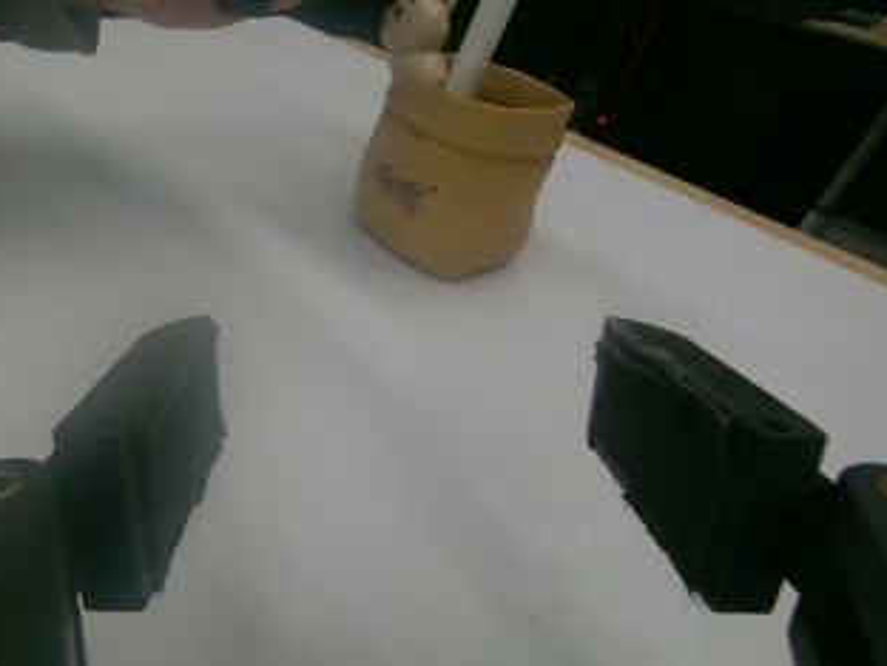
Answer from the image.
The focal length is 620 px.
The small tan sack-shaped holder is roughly 7.5 cm across.
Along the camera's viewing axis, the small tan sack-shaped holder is 24.1 cm out.
